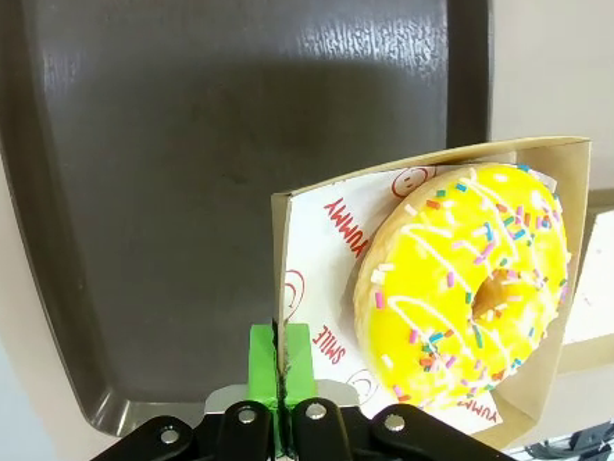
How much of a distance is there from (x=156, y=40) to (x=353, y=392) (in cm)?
22.7

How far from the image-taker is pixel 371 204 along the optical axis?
15.2 cm

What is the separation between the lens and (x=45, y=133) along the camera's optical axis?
10.91 inches

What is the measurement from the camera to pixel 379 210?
0.507 feet

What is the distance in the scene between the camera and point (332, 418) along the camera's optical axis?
10.0 centimetres

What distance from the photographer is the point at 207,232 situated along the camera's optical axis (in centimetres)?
31.4

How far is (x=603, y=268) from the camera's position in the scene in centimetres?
36.0

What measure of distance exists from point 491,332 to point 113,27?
247 millimetres

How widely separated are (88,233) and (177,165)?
0.259 feet

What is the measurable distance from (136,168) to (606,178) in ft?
1.075

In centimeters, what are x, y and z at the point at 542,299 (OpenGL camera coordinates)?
(8.6, -2.6, -17.0)

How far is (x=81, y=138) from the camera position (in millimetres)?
281

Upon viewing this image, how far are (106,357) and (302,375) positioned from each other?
0.284m

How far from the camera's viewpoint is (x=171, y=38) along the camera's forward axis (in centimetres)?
26.2

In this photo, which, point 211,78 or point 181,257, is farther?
point 181,257

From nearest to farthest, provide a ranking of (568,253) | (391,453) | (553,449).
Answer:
(391,453), (568,253), (553,449)

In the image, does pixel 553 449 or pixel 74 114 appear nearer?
pixel 74 114

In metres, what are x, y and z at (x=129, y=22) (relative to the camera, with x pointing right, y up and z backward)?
(-0.100, 0.117, -0.255)

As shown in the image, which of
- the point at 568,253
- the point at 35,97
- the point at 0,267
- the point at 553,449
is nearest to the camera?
the point at 568,253

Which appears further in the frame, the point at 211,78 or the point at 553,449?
the point at 553,449

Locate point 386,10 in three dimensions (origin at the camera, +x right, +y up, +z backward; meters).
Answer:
(0.047, 0.125, -0.266)

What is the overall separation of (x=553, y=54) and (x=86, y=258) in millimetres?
338

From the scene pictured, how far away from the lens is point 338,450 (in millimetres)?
90
